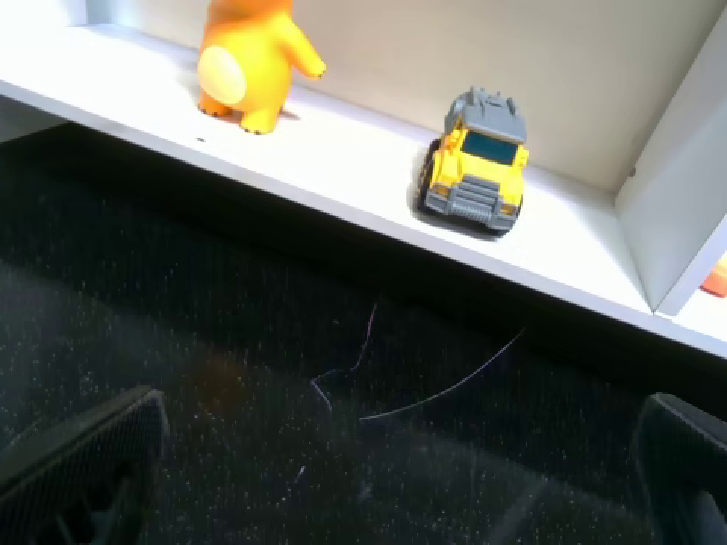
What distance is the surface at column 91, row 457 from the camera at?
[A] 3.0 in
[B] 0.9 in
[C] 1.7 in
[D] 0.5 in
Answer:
[A]
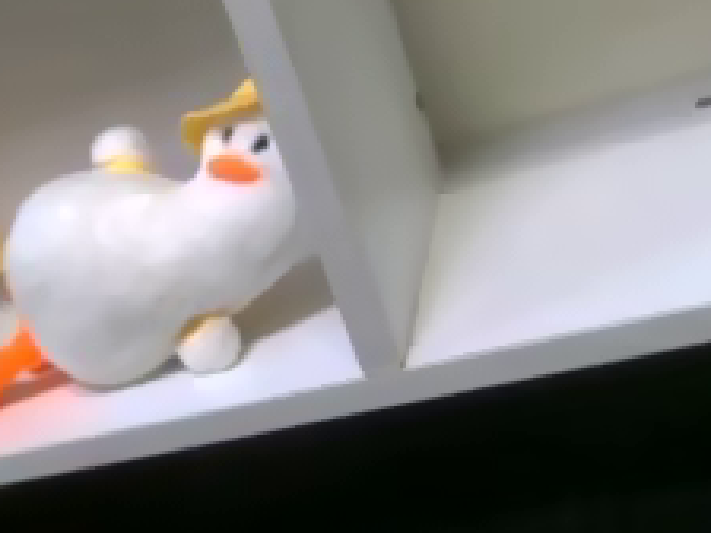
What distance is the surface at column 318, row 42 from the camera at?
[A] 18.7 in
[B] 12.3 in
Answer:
[B]
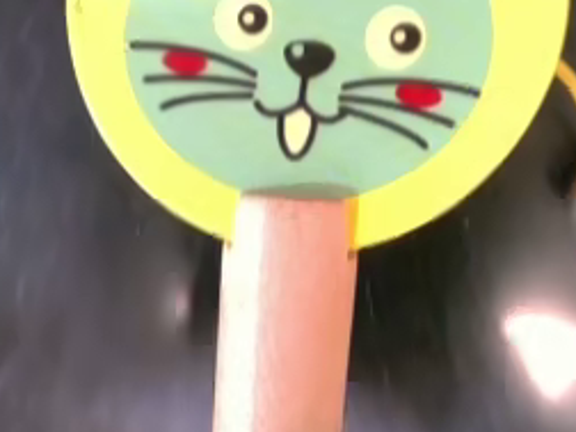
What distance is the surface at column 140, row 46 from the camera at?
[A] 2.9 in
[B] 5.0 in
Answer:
[A]
